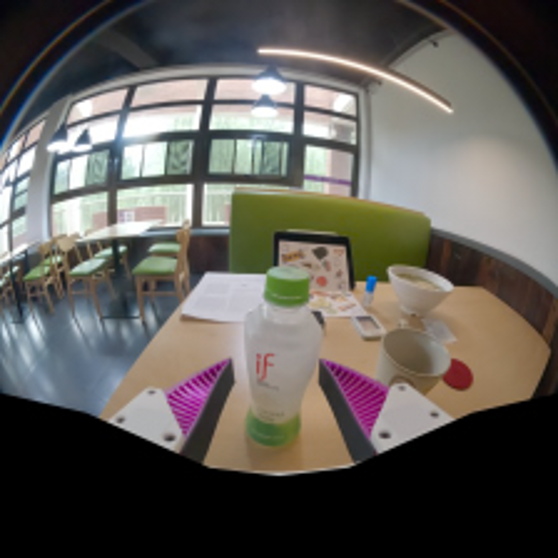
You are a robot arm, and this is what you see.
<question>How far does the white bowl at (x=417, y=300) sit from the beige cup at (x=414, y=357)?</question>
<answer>21.8 cm</answer>
